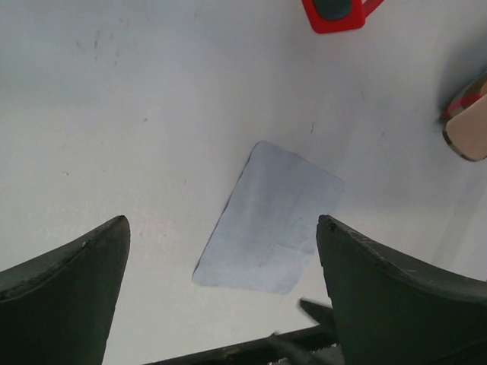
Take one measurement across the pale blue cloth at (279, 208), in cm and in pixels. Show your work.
Real span: about 13.8 cm
Endpoints: (242, 288), (303, 160)
Apparent span = sqrt((303 - 242)^2 + (288 - 160)^2) = 142 px
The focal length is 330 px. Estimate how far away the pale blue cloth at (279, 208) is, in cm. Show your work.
Distance = focal length * real span / apparent span = 330 * 13.8 / 142 = 32.1 cm
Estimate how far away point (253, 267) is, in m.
0.320
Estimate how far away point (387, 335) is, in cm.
8.4
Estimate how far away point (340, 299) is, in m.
0.118
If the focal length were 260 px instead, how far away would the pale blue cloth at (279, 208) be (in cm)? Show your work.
Distance = focal length * real span / apparent span = 260 * 13.8 / 142 = 25.3 cm
